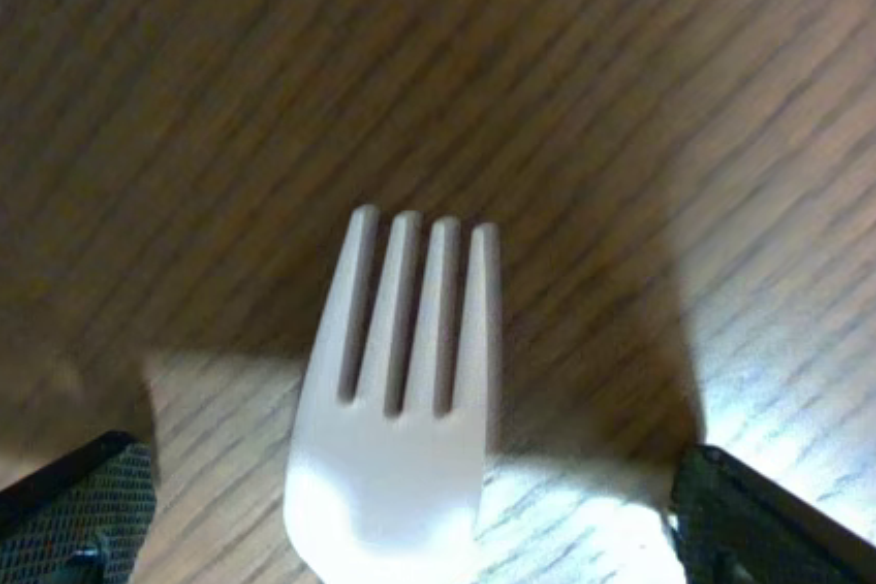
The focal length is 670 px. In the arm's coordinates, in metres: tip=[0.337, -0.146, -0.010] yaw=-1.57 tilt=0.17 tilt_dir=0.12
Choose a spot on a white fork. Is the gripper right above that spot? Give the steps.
White fork: pixel (385, 465)
Where the gripper would land: (407, 494)
Offset right in the image ≈ -0.003 m
Offset up in the image ≈ 0.009 m
Image right, in the arm's axes = (cos(yaw), sin(yaw)) = (cos(-1.57), sin(-1.57)) = (0.001, -1.000)
Image up, in the arm's axes = (-sin(yaw), cos(yaw)) = (1.000, 0.001)
Move = offset right · image right + offset up · image up = -0.003 · (0.001, -1.000) + 0.009 · (1.000, 0.001) = (0.009, 0.003) m
Goal = tip + move = (0.337, -0.146) + (0.009, 0.003) = (0.346, -0.143) m
Distance to move = √(0.009² + 0.003²) = 0.009 m
Lined up (within 0.02 m)? 0.009 < 0.02, so yes
